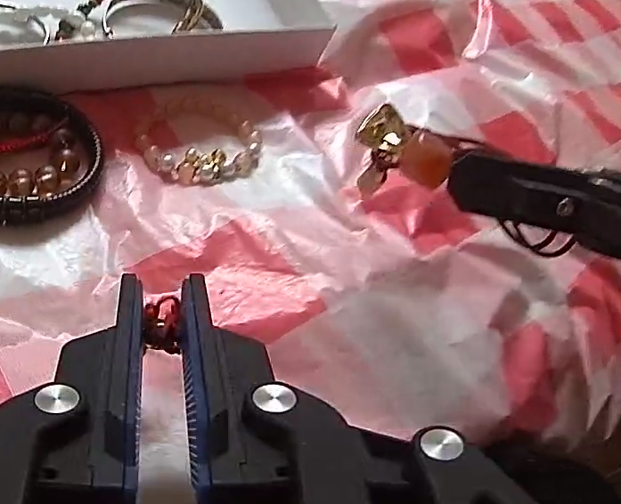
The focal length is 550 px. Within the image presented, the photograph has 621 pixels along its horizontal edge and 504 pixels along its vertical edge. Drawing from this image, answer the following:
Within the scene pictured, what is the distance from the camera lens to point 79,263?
19.4 centimetres

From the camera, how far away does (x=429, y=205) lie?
0.260 m

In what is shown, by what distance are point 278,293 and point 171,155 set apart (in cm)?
8.8

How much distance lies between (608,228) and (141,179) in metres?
0.186

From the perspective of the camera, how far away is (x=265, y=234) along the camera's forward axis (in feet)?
0.733

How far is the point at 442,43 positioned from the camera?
36.5cm

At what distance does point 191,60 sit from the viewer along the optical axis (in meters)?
0.260

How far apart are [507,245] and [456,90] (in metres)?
0.111

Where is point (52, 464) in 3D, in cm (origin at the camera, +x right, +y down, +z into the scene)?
(-3.5, 3.3, 7.0)

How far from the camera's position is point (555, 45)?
0.426 metres

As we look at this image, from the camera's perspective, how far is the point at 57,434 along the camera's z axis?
0.073 m

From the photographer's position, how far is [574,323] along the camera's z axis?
0.277 m

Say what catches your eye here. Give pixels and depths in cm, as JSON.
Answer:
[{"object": "white tray", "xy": [60, 71], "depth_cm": 22.2}]

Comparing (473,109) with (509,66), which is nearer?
(473,109)

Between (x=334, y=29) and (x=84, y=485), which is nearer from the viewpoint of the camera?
(x=84, y=485)

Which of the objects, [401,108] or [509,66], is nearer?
[401,108]

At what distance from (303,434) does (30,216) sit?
15.9 centimetres

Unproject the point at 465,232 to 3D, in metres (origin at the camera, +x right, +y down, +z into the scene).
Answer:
(0.076, -0.007, 0.261)
